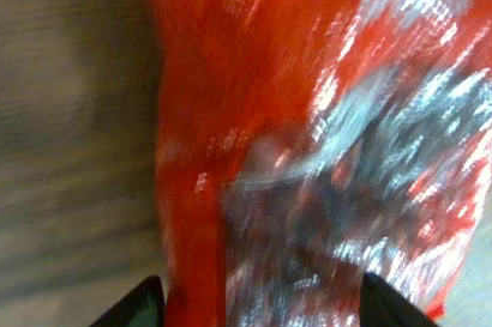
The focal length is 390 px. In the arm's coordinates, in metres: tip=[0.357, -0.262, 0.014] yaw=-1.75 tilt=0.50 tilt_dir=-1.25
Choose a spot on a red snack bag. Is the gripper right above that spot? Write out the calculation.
Red snack bag: pixel (337, 38)
Where the gripper would land: (261, 295)
Error right in the picture ≈ 0.013 m
Error up in the picture ≈ 0.060 m
Picture right, in the arm's axes = (cos(yaw), sin(yaw)) = (cos(-1.75), sin(-1.75)) = (-0.178, -0.984)
Picture up, in the arm's axes = (-sin(yaw), cos(yaw)) = (0.984, -0.178)
Move = error right × picture right + error up × picture up = 0.013 × (-0.178, -0.984) + 0.060 × (0.984, -0.178) = (0.057, -0.023) m
Goal = tip + move = (0.357, -0.262) + (0.057, -0.023) = (0.414, -0.285) m
Length of the move = √(0.057² + (-0.023)²) = 0.061 m
Lined up (within 0.02 m)? 0.061 ≥ 0.02, so no
